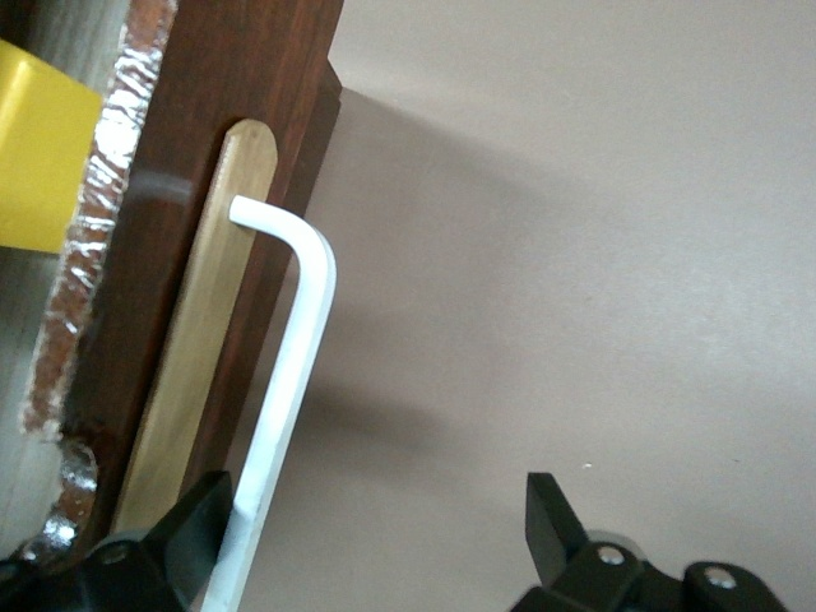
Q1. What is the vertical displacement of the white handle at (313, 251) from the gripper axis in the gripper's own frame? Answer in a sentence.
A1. In the gripper's frame, the white handle at (313, 251) sits relative to its pointing line, up or down, at 81 mm up.

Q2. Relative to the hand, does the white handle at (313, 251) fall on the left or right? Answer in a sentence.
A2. Measured against the claw, the white handle at (313, 251) lies left.

